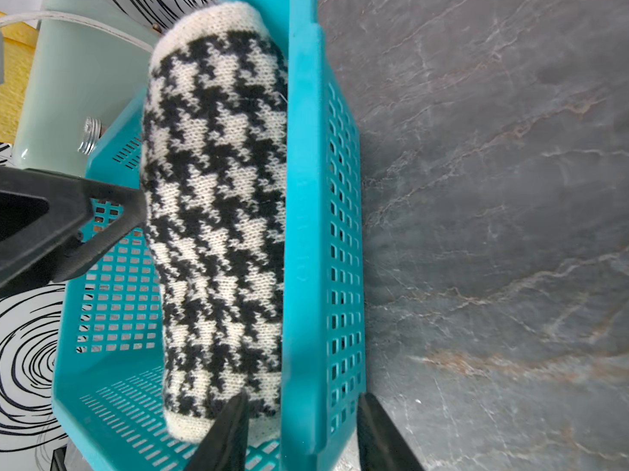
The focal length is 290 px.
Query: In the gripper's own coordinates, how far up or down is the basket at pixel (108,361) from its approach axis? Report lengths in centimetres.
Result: 13.3 centimetres down
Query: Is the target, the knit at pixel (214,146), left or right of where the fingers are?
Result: Left
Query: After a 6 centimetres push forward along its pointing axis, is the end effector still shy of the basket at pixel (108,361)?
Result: Yes
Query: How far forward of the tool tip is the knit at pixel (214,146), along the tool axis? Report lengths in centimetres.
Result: 9.9 centimetres
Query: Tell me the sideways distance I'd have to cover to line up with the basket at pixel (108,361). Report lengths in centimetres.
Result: 19.1 centimetres to the left
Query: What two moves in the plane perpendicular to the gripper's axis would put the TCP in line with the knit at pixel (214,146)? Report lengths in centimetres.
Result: 4.9 centimetres to the left, 6.2 centimetres up
